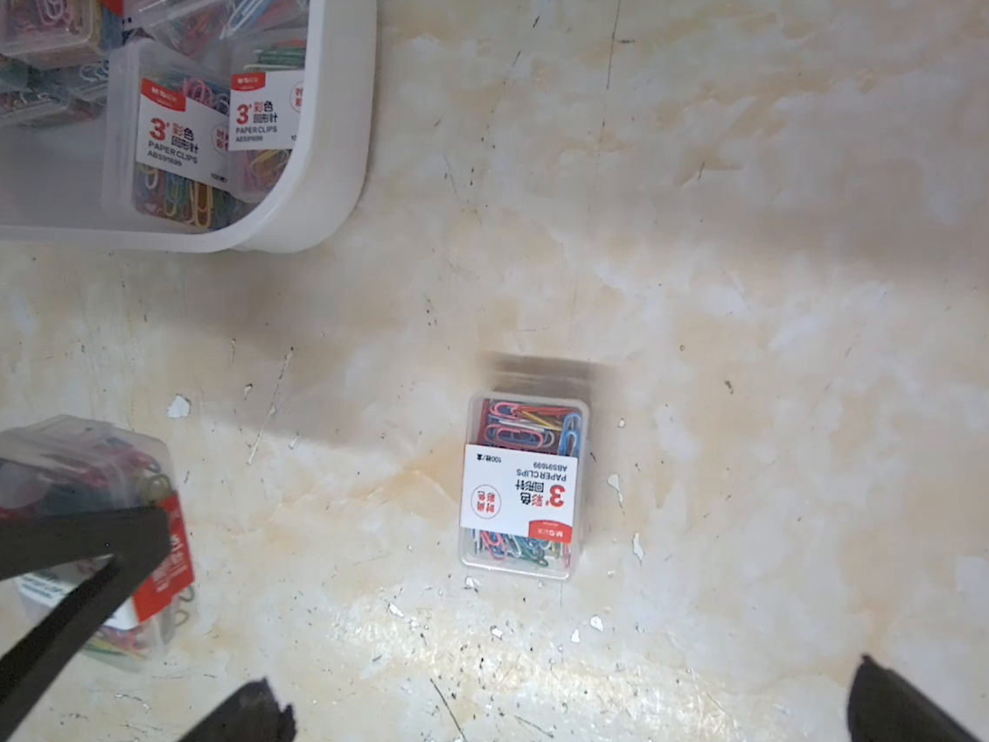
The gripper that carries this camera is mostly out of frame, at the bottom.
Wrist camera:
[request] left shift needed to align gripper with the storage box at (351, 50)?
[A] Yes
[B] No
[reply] A
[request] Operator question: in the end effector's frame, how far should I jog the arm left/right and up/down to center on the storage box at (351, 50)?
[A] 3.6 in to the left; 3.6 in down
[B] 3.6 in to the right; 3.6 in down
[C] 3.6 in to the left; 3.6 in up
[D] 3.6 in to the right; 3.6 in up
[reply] C
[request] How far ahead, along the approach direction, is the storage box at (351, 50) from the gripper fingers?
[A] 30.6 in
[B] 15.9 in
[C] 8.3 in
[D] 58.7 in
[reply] C
